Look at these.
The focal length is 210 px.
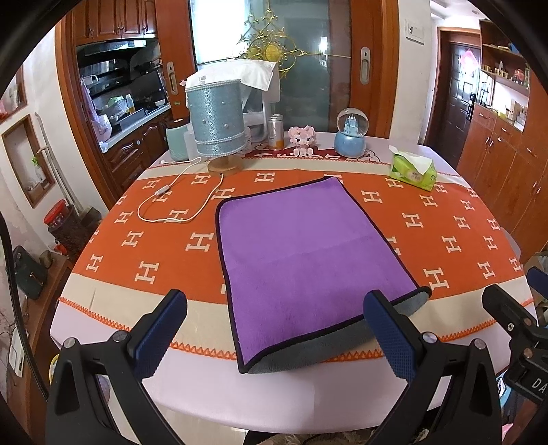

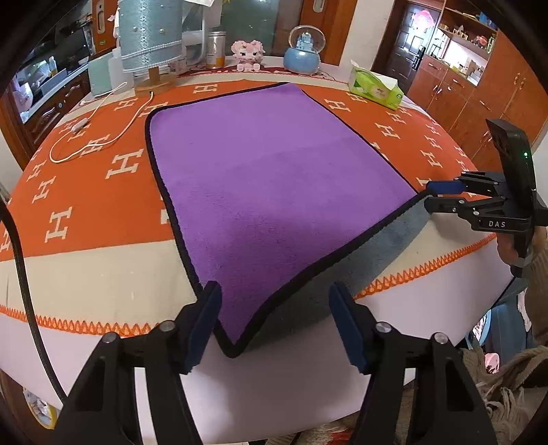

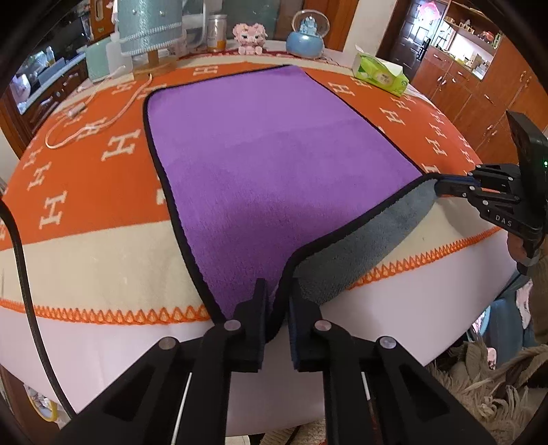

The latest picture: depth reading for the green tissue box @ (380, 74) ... 13.5 inches.
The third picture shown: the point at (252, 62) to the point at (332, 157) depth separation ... 5.1 inches.
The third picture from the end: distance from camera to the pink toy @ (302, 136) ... 22.6 inches.
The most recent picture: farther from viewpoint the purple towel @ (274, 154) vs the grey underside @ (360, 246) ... The purple towel.
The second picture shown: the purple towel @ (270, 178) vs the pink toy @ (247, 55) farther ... The pink toy.
